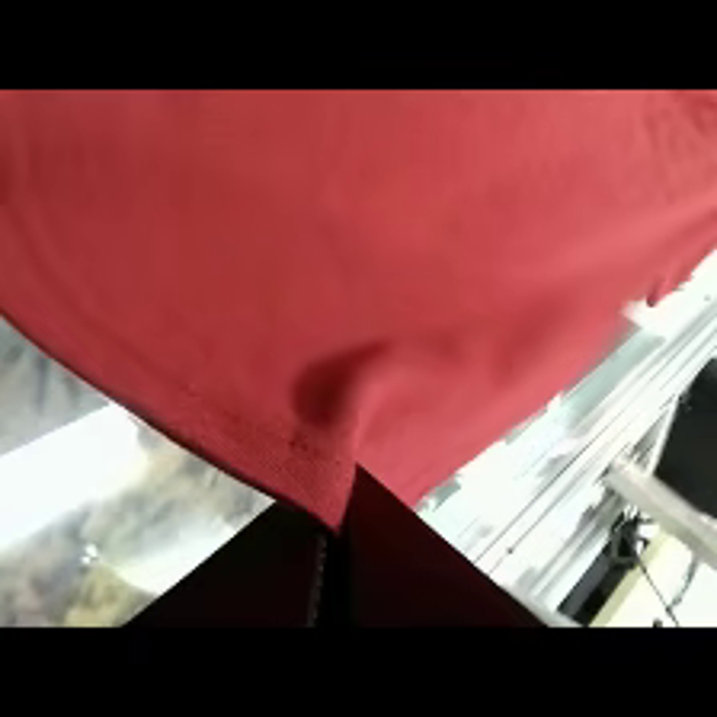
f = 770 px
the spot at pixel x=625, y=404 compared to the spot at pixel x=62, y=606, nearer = spot at pixel x=62, y=606
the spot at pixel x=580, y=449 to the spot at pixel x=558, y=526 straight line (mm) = 59
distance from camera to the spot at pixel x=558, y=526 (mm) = 549
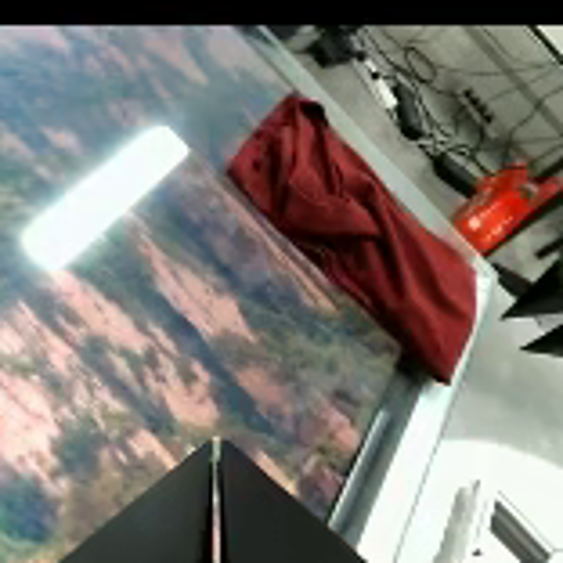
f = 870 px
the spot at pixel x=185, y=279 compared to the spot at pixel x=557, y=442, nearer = spot at pixel x=185, y=279
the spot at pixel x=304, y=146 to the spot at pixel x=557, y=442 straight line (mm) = 469
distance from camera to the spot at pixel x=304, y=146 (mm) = 1010
